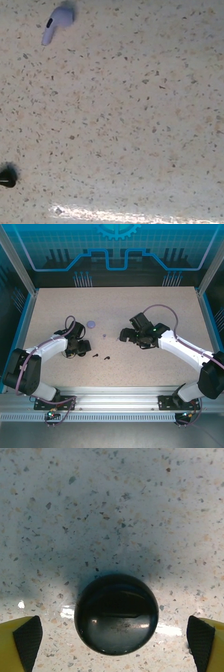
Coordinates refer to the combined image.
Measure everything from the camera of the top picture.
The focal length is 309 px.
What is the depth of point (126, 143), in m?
0.22
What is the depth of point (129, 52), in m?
0.22
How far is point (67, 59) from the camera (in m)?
0.23
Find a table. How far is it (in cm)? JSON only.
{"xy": [184, 89], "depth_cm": 20.5}
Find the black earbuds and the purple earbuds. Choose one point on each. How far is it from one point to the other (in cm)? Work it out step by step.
Black earbuds: at (1, 178), depth ≈ 25.4 cm
Purple earbuds: at (56, 23), depth ≈ 22.5 cm
Difference across the image ≈ 13.2 cm
Depth difference = 25.4 - 22.5 = 2.9 cm
Distance = √(difference across the image² + depth difference²) = √(13.2² + 2.9²) = 13.5 cm
